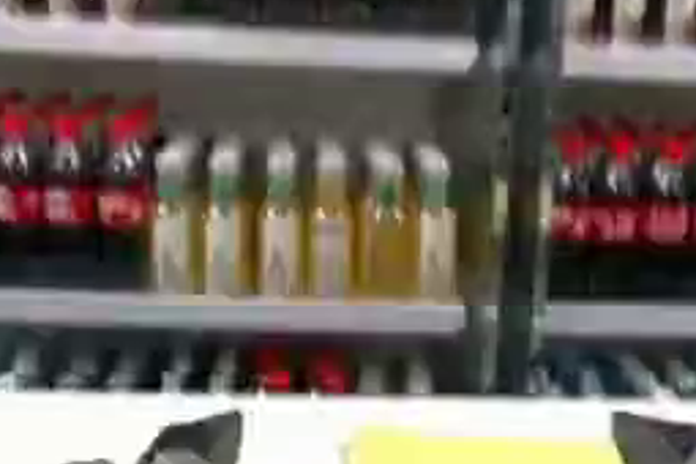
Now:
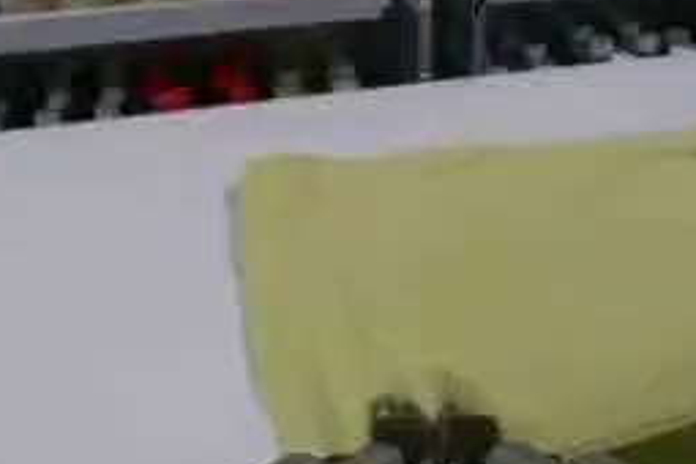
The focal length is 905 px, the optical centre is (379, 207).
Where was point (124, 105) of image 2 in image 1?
[237, 376]
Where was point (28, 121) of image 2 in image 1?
[158, 380]
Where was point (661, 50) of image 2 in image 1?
out of view
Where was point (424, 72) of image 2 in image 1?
[488, 381]
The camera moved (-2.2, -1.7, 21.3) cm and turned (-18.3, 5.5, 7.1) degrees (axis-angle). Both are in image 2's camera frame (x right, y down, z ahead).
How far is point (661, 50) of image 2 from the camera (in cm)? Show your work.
Match in image 1: out of view, so can't triangulate
Depth ≈ 123.3 cm
